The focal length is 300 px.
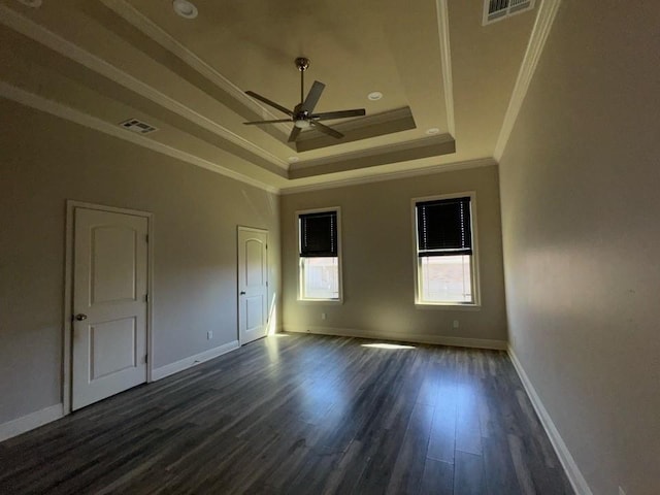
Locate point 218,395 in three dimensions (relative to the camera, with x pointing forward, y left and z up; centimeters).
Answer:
(333, 124, -165)

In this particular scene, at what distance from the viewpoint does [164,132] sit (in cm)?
356

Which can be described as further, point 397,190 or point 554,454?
point 397,190

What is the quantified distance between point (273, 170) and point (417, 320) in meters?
3.67

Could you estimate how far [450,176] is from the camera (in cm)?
516

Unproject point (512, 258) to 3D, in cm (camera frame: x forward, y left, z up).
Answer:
(391, -238, -14)

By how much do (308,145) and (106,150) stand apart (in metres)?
2.77

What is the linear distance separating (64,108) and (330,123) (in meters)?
3.14

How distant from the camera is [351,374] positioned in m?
3.83

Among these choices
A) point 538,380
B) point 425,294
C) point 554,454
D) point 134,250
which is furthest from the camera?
point 425,294

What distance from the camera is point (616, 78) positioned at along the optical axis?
49.0 inches

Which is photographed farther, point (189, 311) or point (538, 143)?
point (189, 311)

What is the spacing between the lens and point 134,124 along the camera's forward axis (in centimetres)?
336

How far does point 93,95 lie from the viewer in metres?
2.77

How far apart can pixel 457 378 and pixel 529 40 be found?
3.42 m

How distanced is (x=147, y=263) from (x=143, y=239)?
0.30 metres

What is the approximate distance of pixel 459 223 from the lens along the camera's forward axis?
5117mm

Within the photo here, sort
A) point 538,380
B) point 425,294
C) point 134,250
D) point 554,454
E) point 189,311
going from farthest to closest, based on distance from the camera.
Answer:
point 425,294, point 189,311, point 134,250, point 538,380, point 554,454

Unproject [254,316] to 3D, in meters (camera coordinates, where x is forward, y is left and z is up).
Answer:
(5.62, 1.42, -1.29)

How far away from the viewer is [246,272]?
548cm

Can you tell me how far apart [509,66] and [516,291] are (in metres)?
2.50

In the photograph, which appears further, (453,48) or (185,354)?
(185,354)

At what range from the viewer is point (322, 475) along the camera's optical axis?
204 cm
